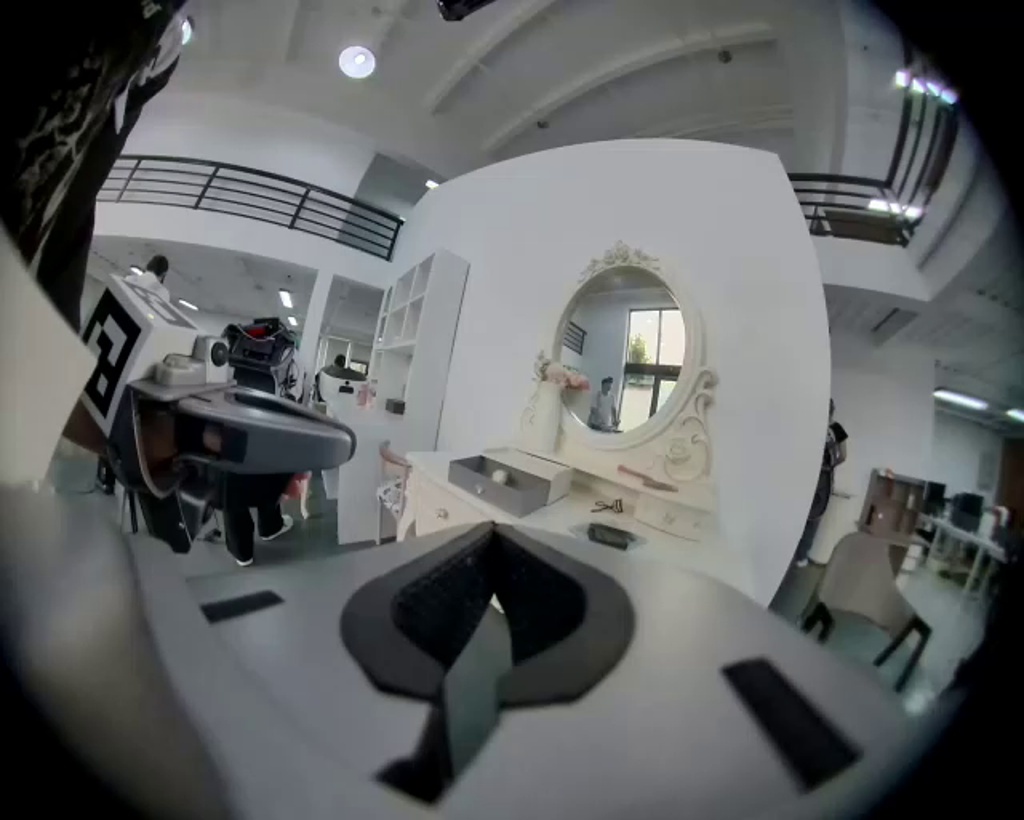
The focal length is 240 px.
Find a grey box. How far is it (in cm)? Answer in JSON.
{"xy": [524, 494], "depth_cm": 47.4}
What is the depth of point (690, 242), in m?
0.55
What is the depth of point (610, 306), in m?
0.78
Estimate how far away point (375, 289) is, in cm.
299.9
